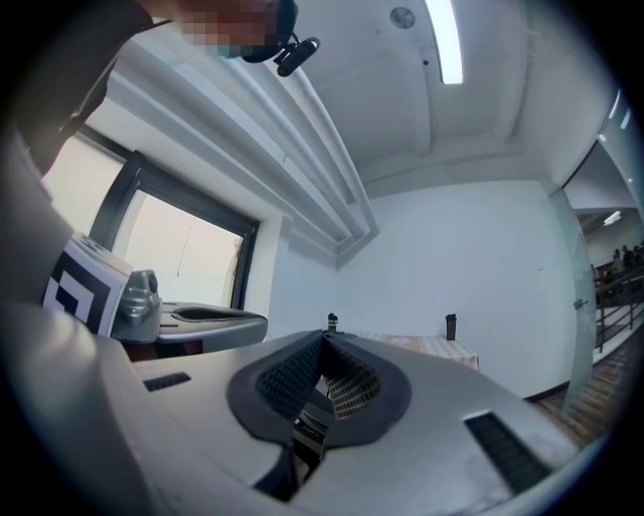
In the depth comparison of the spot at pixel (288,223) and the spot at pixel (409,146), the closer one is the spot at pixel (288,223).
In the depth comparison of the spot at pixel (326,207) and the spot at pixel (281,130), the closer one is the spot at pixel (281,130).
In the depth comparison of the spot at pixel (370,176) and the spot at pixel (248,145), the closer one is the spot at pixel (248,145).
The spot at pixel (351,125) appears at a camera distance of 1.72 meters.
Straight-line distance, the spot at pixel (326,207) to the spot at pixel (288,223): 0.50 meters.
